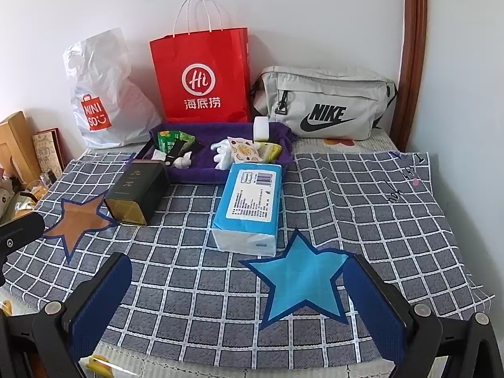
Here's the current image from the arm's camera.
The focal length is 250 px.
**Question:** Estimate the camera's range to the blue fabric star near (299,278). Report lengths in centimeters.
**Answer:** It's about 32.1 cm away.

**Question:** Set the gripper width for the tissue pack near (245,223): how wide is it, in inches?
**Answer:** That'd be about 3.5 in.

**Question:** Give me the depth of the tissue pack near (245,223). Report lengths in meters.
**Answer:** Roughly 0.342 m from the viewpoint.

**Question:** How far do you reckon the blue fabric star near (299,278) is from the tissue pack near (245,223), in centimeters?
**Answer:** I'd say 10.9 cm.

